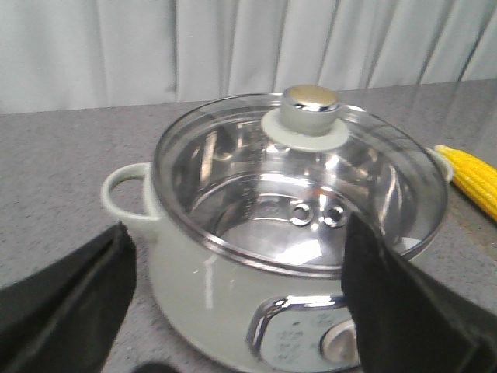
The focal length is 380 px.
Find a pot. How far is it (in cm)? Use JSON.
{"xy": [256, 180], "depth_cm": 41.2}
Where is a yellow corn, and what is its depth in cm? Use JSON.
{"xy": [475, 176], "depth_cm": 49.9}
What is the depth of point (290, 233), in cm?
39.5
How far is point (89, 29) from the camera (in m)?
0.577
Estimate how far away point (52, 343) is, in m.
0.069
